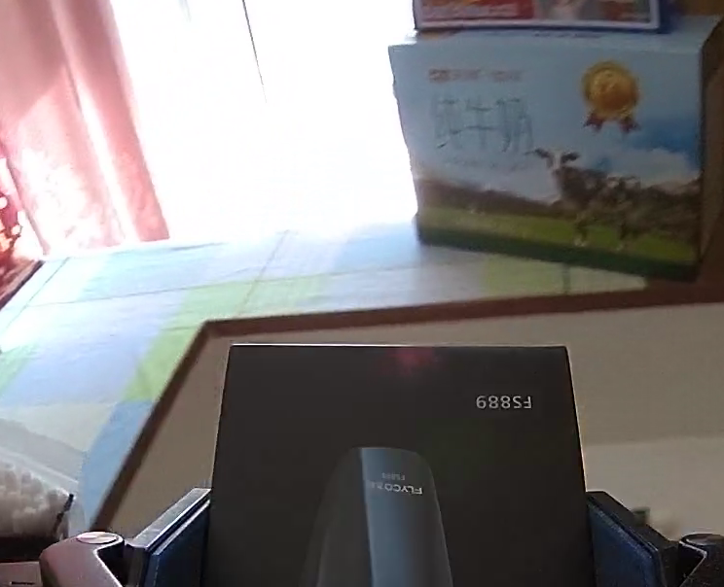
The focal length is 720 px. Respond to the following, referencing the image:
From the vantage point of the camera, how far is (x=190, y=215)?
67.51 inches

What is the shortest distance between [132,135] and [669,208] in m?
1.306

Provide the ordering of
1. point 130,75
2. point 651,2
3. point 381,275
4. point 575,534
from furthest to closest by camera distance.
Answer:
point 130,75
point 381,275
point 651,2
point 575,534

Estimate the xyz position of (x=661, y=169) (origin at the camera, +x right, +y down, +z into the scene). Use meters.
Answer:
(0.223, -0.095, 0.511)

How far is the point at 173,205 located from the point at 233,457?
160.8 centimetres

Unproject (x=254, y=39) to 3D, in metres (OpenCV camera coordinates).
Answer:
(-0.260, -0.609, 1.660)

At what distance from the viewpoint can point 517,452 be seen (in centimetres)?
12.8

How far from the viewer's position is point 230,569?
117 mm

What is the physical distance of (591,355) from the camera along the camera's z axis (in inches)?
15.35

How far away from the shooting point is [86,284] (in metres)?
0.763

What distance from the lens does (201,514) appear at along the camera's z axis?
0.122 m

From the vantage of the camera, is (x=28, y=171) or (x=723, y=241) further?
(x=28, y=171)

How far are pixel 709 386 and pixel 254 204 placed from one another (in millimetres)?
1575

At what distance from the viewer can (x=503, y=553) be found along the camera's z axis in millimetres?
116

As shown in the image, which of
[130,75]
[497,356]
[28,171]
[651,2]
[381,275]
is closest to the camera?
[497,356]

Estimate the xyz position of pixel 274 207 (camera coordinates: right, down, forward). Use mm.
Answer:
(-225, -223, 1872)

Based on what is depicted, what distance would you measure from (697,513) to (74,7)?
1.529 m

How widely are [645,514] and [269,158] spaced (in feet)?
5.082

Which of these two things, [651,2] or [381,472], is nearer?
[381,472]

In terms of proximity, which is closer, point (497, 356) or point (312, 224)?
point (497, 356)

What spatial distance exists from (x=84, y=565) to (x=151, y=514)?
0.276 m

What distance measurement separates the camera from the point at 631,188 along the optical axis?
534mm

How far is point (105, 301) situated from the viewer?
0.720 m
